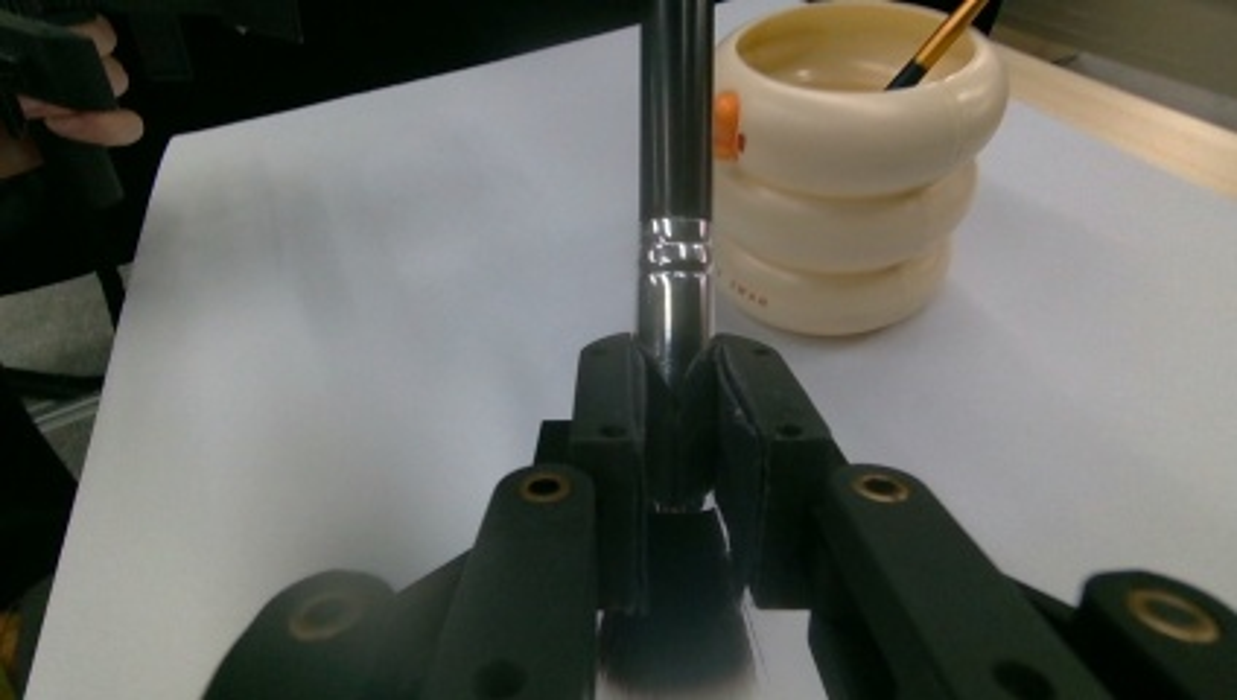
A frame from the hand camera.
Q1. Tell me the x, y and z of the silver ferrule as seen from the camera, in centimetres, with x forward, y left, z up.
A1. 8.3, -0.7, 1.3

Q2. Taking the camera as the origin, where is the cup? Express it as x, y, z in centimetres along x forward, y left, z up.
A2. 19.1, -6.9, 5.9

